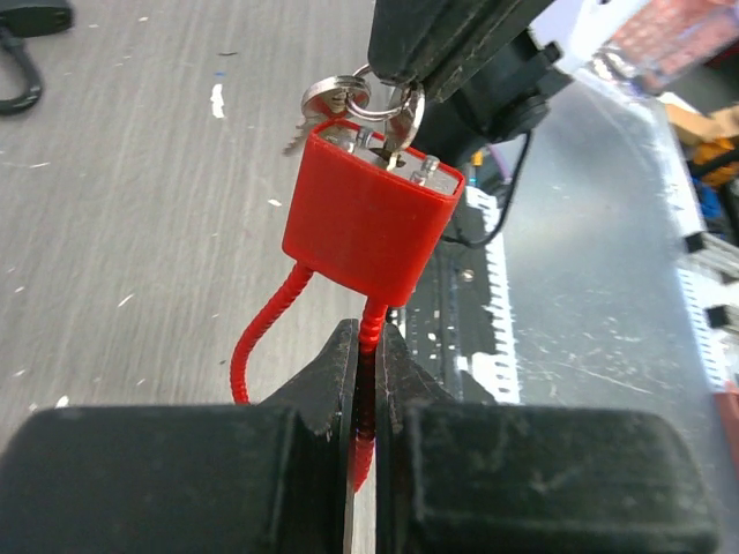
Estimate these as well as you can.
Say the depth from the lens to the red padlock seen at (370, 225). 4.0 in.
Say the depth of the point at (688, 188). 29.3 in.
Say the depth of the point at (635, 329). 20.3 in.
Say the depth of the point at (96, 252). 10.4 in.
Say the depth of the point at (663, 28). 28.4 in.
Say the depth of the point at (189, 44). 13.8 in.
